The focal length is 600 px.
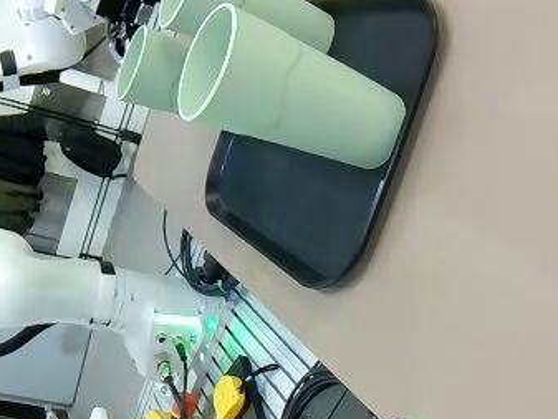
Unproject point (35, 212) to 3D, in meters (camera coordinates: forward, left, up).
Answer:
(3.987, 1.703, -0.002)

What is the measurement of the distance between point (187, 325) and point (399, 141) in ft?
2.001

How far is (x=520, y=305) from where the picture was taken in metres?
0.330

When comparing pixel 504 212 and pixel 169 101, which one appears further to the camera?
pixel 169 101

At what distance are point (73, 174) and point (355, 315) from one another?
4.171 metres

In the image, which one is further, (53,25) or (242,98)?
(53,25)

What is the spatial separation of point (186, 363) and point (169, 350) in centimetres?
4.3

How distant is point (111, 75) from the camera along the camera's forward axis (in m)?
4.241

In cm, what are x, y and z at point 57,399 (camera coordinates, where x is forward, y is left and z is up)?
(446.1, 178.7, -153.4)

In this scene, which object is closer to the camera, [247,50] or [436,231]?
[247,50]

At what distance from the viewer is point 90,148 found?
13.432 ft

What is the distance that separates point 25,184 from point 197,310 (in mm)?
3352

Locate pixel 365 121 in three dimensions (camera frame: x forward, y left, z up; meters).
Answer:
(0.439, -0.064, 0.065)

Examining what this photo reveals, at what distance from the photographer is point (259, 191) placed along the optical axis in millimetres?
642

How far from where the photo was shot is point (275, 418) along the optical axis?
760 millimetres

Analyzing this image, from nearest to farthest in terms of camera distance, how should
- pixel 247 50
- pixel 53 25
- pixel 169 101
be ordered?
pixel 247 50
pixel 169 101
pixel 53 25

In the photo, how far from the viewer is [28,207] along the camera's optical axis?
3907 millimetres

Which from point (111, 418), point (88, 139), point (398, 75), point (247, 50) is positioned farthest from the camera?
point (88, 139)

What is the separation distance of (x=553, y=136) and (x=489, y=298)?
0.106m

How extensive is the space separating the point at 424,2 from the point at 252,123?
0.596ft

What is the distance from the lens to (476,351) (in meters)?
0.349

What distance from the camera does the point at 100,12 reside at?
0.765m

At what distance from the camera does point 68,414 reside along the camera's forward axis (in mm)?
4459
